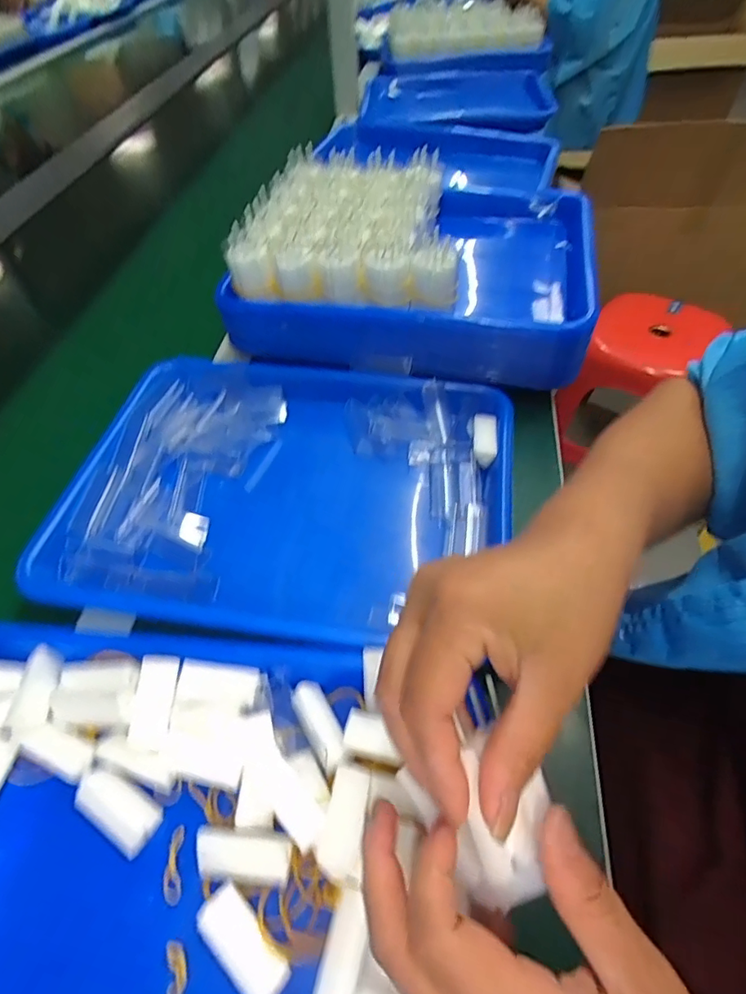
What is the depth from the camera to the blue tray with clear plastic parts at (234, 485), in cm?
41.4
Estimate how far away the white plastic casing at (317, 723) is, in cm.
28.4
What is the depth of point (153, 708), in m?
0.280
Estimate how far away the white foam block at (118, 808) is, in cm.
26.9
